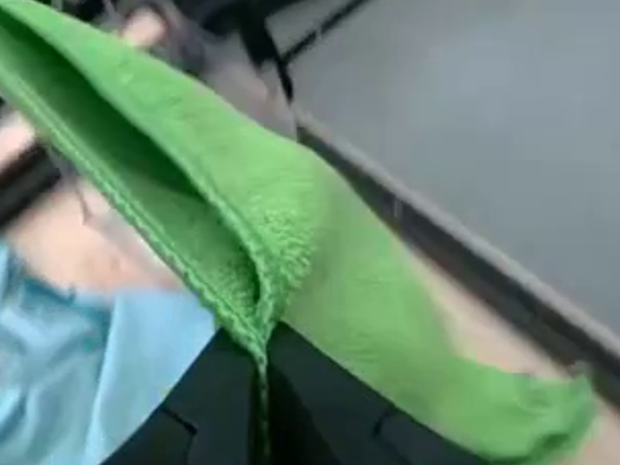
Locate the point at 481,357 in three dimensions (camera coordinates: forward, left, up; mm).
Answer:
(404, -95, -72)

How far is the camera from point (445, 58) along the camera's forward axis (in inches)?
73.55

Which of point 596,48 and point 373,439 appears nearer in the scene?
point 373,439

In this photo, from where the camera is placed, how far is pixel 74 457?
1.422ft

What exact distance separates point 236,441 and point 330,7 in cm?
226.4

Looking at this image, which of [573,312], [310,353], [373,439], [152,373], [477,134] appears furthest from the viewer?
[477,134]

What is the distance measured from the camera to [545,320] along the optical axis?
395 millimetres

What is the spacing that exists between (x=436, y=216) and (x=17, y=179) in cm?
43.4

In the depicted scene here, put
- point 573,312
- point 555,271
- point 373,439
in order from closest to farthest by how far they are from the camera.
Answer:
point 373,439 < point 573,312 < point 555,271

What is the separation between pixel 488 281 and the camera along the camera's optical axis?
422 mm

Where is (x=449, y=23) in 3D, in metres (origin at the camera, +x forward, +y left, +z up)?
(1.946, -0.372, 0.579)

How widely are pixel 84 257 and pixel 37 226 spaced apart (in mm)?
88

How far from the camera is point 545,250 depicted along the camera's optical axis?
1409 millimetres

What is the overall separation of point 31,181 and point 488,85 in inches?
53.21

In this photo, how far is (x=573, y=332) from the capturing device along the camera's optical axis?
15.15 inches

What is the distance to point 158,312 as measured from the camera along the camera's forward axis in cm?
47.4

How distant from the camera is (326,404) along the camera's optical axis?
0.252ft

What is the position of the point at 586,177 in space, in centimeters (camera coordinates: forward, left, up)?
(148.3, -55.1, 11.3)

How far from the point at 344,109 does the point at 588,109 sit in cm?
59.0

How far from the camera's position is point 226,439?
66mm

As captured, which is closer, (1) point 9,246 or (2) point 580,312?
(2) point 580,312

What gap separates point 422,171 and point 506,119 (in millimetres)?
222

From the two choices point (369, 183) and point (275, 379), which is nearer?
point (275, 379)
